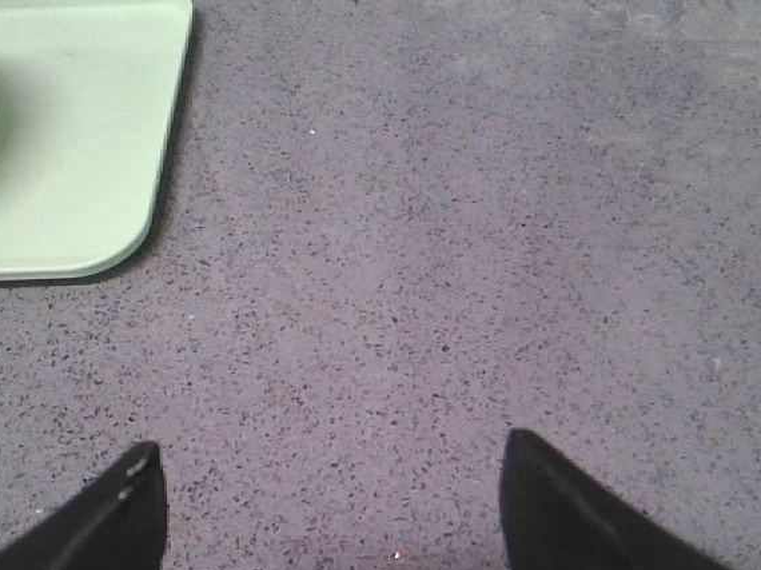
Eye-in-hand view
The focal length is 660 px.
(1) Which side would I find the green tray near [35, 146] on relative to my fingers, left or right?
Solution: left
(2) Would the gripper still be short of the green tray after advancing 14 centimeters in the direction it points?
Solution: yep
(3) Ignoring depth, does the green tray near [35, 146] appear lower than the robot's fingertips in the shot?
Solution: nope
